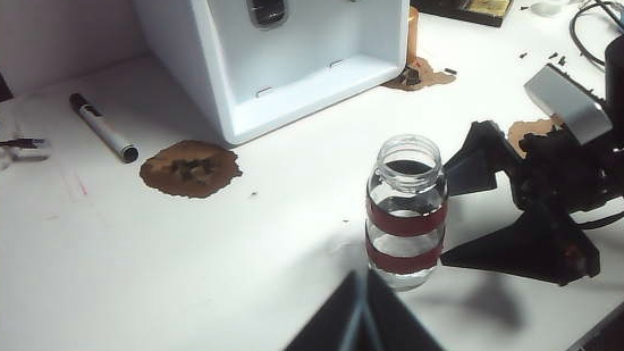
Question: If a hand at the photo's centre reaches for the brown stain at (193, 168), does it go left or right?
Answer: Left

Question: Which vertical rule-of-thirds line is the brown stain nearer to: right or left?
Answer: Left

